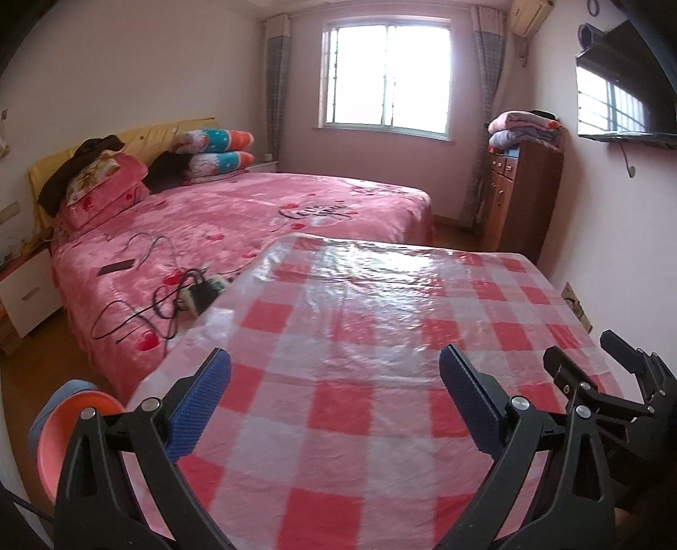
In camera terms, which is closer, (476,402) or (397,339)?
(476,402)

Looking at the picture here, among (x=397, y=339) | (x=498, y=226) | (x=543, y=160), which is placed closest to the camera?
(x=397, y=339)

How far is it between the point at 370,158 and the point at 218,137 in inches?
60.44

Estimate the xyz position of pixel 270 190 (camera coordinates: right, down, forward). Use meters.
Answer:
(-0.365, -0.487, 1.382)

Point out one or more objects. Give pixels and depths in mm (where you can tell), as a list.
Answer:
- checked worktop (359,380): 245 mm
- pink bed (254,215): 963 mm
- power strip (203,290): 386 mm
- orange bin (72,419)
- dark phone (116,268): 617 mm

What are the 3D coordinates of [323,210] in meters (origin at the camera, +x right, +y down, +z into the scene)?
(-0.045, -0.262, 1.010)

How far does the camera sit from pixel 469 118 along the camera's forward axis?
1891 mm

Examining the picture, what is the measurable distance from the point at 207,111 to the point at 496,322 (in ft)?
9.513

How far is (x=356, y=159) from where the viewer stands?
8.452 ft

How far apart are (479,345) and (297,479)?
0.254 metres

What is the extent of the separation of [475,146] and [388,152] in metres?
0.900

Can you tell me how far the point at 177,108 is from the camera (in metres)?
1.713

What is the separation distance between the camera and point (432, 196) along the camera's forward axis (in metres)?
2.422

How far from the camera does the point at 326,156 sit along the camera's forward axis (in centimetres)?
268.0

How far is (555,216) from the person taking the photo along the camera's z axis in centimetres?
107.0

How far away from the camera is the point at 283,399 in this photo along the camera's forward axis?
22.2 centimetres

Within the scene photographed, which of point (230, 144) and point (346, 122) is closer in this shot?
point (230, 144)

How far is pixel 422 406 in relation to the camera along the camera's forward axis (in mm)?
215
